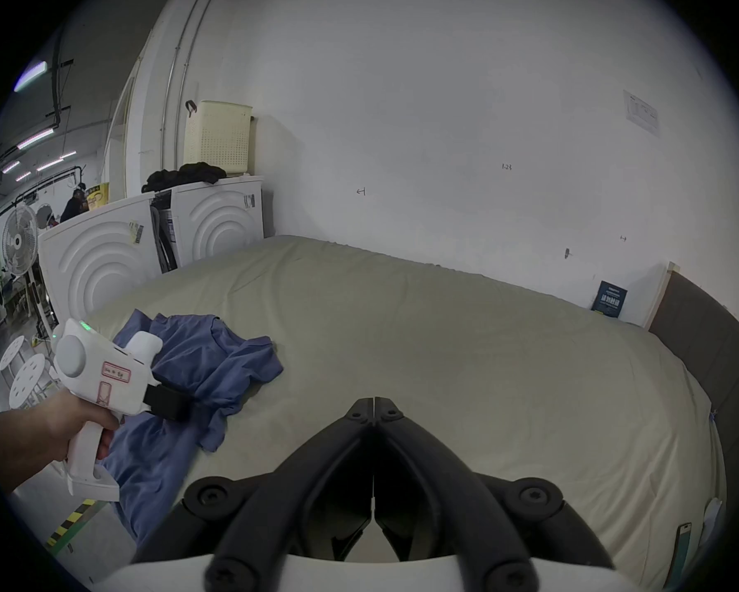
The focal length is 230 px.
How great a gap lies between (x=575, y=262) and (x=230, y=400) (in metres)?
1.221

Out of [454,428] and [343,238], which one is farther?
[343,238]

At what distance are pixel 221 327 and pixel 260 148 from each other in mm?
1365

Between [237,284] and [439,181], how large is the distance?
0.873 metres

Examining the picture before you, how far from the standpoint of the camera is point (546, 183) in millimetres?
696

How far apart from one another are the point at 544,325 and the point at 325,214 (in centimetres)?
112.4

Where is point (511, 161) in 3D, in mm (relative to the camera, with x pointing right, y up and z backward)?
(566, 547, -732)

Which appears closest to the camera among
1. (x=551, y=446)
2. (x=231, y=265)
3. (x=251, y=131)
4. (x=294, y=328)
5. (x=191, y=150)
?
(x=551, y=446)

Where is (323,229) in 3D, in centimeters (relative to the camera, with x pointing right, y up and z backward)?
(-25.3, 36.7, -125.4)

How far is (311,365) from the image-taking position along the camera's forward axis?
15.43 inches

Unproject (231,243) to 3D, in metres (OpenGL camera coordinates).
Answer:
(-0.734, 0.282, -1.095)

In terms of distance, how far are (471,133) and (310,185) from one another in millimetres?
857

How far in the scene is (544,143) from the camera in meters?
0.632

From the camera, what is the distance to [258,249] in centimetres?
95.6

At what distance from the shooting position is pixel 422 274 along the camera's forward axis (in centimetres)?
82.9

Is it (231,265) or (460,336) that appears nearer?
(460,336)

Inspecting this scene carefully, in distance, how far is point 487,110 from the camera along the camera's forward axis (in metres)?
0.680

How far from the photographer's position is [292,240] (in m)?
1.100

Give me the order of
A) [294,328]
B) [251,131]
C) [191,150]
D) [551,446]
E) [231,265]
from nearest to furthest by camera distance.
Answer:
[551,446]
[294,328]
[231,265]
[191,150]
[251,131]

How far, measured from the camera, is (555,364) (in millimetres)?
403

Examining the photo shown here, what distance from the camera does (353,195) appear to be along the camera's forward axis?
110.0 centimetres

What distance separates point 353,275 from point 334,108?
920 mm

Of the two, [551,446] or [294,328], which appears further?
[294,328]
